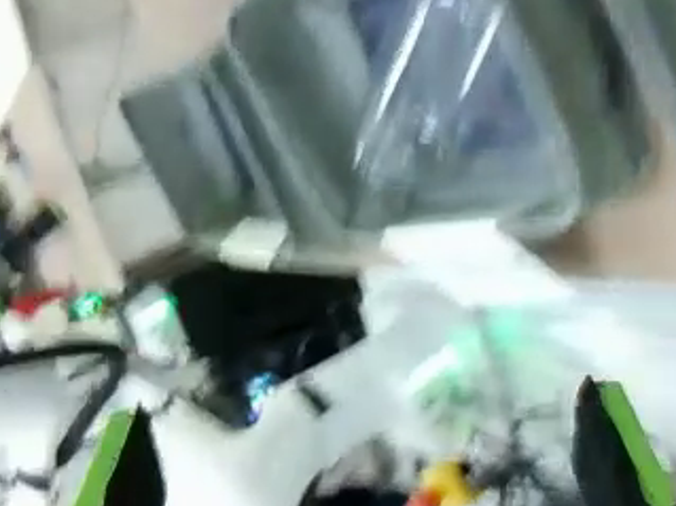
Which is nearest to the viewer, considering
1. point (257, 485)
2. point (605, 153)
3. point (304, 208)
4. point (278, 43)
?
point (605, 153)

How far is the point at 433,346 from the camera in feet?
3.15

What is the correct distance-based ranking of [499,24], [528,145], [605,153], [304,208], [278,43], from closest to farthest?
[499,24] → [605,153] → [528,145] → [278,43] → [304,208]

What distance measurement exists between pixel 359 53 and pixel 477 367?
45.2cm

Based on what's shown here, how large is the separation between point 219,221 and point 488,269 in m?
0.50

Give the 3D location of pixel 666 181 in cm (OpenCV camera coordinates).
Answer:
(20.5, -4.4, 45.3)

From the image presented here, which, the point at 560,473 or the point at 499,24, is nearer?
the point at 499,24

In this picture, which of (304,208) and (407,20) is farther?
(304,208)

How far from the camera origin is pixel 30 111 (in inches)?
75.42

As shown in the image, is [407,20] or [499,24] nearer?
[499,24]

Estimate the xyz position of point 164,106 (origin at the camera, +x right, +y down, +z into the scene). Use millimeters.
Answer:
(-211, -177, 914)

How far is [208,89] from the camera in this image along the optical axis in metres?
0.92

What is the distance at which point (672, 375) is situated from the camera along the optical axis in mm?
681

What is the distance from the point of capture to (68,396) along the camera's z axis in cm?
77.2

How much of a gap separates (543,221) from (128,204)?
2.10m

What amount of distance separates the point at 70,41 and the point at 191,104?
5.859 ft

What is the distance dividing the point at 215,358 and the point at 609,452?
1884 millimetres

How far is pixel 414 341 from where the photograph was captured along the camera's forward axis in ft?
3.19

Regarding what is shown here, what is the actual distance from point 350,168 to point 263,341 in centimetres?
145.4

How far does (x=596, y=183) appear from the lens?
1.392ft

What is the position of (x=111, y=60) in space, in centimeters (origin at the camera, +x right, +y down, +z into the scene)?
(-78.3, -66.3, 254.2)

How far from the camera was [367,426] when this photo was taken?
0.94 metres

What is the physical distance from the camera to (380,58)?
24.82 inches
